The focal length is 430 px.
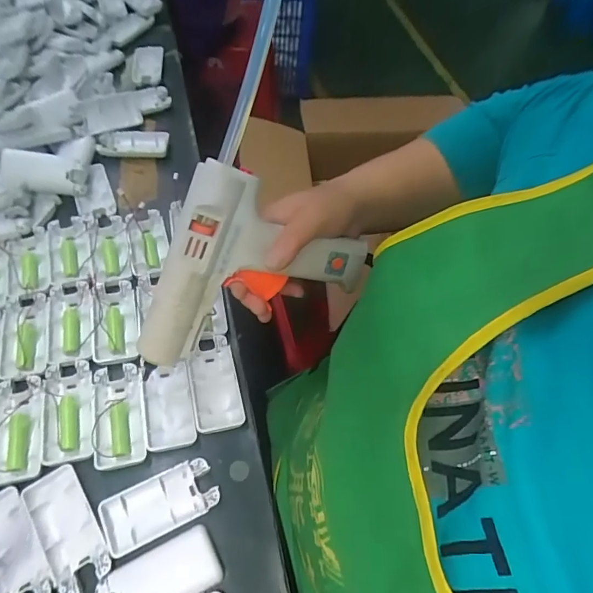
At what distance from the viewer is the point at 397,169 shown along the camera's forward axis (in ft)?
1.263

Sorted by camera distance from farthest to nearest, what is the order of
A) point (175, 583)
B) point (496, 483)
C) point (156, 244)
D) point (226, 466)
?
1. point (156, 244)
2. point (226, 466)
3. point (175, 583)
4. point (496, 483)

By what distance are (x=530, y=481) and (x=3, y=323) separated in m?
0.468

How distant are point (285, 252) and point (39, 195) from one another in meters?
0.380

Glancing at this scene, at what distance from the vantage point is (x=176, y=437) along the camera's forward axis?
0.376 m

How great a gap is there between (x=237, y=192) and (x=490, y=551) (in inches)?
10.25

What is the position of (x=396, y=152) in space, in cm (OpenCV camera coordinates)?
(8.5, -12.6, 39.5)

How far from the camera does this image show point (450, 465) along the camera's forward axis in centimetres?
22.5

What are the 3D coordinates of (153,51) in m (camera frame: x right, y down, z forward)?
(-0.246, -0.416, 0.720)

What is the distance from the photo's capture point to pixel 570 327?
20.5 cm

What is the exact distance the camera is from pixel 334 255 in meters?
0.373

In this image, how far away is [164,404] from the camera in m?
0.393

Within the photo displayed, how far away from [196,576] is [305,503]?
0.337ft

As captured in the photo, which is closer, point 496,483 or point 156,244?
point 496,483

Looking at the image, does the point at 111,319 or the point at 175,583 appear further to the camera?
the point at 111,319

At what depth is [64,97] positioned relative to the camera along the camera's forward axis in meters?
0.571

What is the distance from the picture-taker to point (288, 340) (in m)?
1.061

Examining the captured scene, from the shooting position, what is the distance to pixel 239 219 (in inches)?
13.12

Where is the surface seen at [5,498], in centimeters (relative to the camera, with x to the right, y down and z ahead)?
(-24.5, 17.0, 32.6)

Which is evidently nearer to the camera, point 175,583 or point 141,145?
point 175,583

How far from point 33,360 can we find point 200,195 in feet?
0.821

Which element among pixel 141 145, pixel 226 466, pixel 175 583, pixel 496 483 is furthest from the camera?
pixel 141 145

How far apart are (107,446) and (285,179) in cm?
69.6
